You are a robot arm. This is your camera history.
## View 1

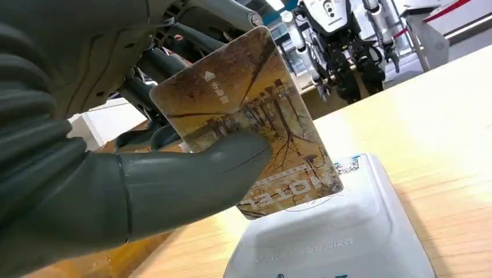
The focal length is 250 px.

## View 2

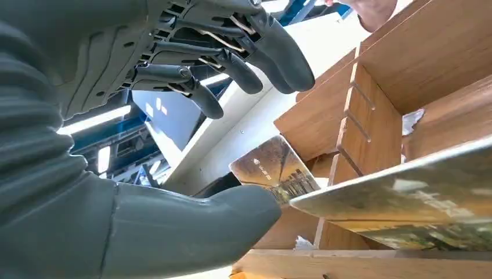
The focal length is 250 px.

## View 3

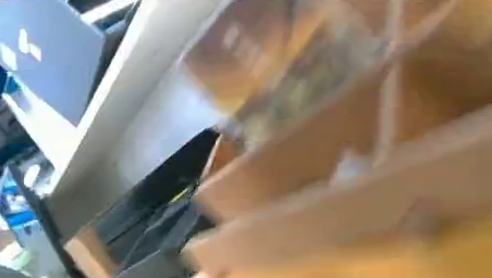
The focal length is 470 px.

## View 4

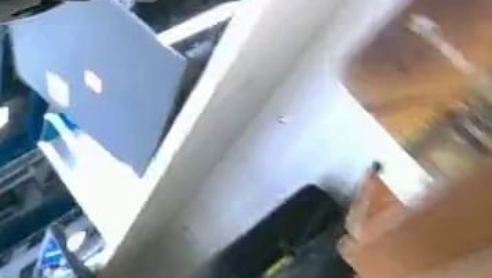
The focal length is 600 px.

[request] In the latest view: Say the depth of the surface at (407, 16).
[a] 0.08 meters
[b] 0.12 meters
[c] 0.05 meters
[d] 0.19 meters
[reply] b
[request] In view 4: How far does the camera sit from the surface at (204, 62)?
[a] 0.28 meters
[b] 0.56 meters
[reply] b
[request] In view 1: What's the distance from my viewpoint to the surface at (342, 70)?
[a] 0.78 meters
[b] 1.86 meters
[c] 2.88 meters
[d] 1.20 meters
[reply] d
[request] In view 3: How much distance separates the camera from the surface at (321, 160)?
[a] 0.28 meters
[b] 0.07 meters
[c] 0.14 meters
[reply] c
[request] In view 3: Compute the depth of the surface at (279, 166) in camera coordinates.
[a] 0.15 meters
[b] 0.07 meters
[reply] a
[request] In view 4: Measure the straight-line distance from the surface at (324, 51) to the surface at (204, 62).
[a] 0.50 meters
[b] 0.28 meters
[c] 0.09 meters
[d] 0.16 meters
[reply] d
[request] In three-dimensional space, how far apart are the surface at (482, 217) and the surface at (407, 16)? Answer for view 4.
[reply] 0.05 meters.
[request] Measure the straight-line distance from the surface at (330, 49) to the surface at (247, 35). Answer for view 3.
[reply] 0.02 meters.
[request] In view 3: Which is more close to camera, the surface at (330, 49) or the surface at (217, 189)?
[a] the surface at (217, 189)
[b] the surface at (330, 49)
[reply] b
